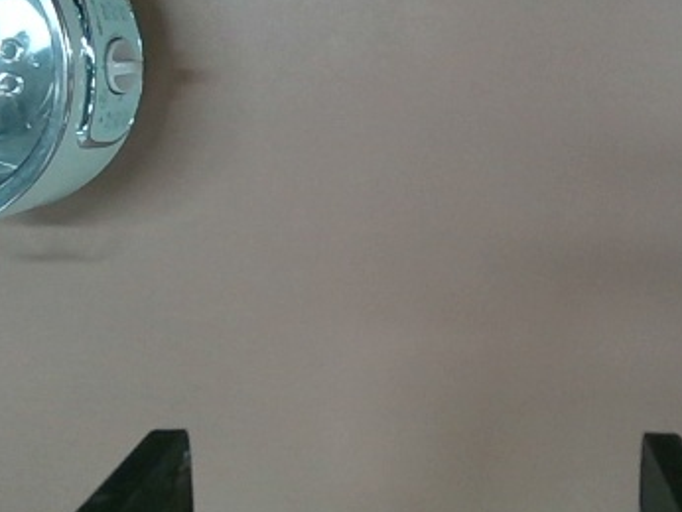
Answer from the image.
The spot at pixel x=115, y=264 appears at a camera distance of 28.1 inches.
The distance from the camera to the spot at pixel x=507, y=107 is 24.5 inches.
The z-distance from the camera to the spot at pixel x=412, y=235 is 26.2 inches.
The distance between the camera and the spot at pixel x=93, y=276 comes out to 28.3 inches.
